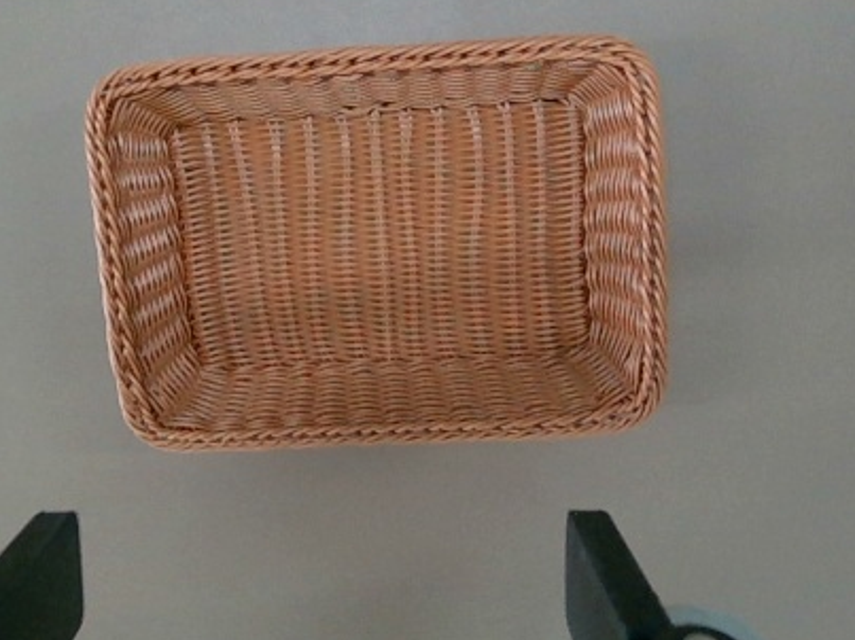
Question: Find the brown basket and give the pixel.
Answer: (117, 253)

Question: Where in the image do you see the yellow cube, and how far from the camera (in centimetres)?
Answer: No yellow cube in view.

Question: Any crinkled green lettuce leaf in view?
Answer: No.

